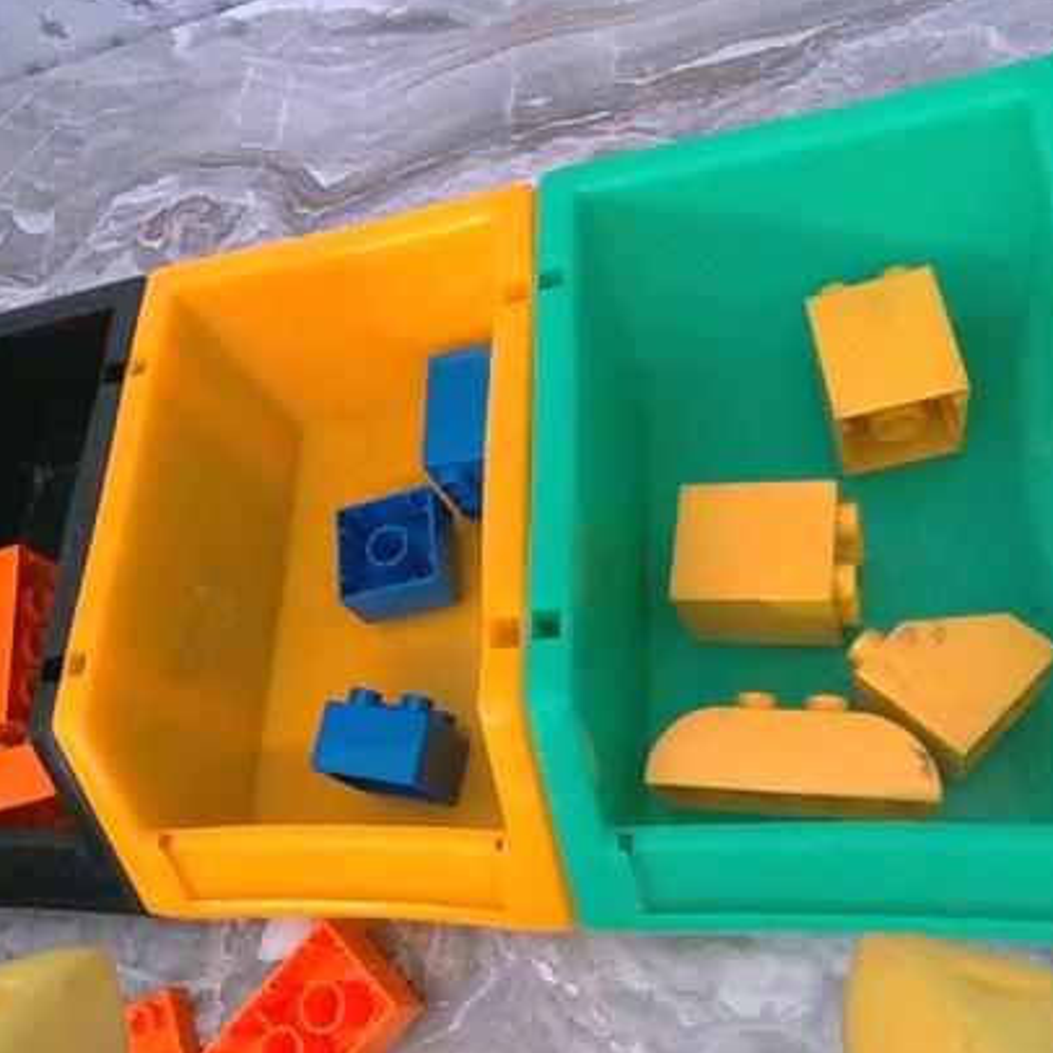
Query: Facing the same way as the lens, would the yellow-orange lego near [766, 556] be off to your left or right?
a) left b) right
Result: b)
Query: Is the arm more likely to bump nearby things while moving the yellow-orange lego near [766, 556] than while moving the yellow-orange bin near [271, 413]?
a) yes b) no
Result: b)
